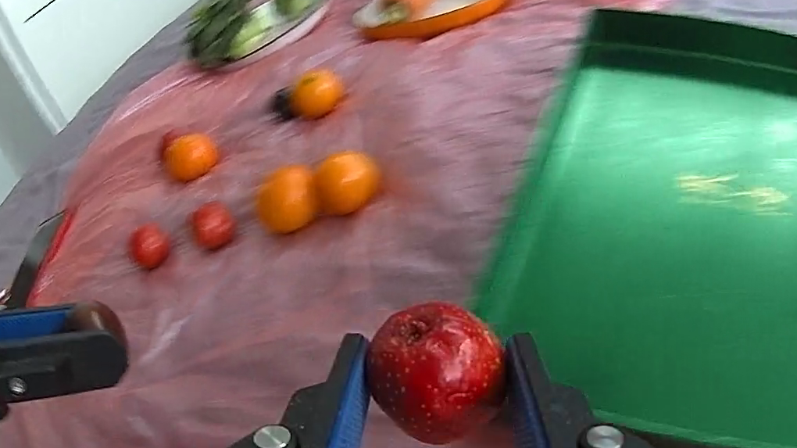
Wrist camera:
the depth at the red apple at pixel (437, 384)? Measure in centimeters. Approximately 9.7 cm.
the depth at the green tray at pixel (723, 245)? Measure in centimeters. Approximately 20.5 cm.
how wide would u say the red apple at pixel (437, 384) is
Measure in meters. About 0.033 m.
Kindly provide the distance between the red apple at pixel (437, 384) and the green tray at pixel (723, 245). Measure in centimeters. About 17.8 cm apart.
